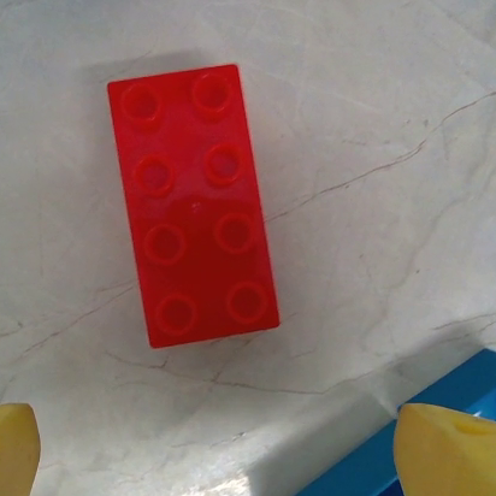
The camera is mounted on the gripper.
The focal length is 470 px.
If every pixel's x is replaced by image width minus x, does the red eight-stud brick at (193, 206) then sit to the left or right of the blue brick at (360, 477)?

right

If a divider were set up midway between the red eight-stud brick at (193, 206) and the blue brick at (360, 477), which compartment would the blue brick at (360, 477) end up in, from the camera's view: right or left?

right

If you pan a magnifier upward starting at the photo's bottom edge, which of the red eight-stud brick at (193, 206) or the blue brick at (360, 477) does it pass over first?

the blue brick

